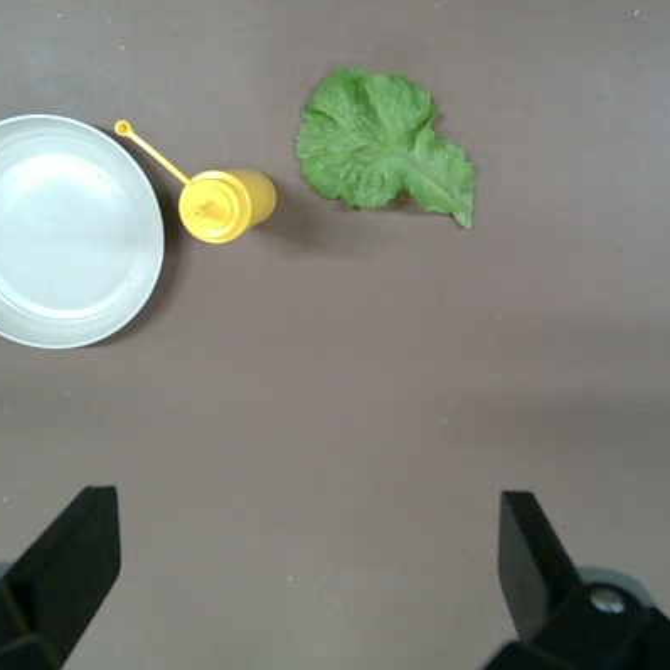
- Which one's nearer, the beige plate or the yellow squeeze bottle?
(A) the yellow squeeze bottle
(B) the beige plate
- (A) the yellow squeeze bottle
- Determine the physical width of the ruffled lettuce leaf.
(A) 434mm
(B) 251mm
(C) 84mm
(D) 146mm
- (D) 146mm
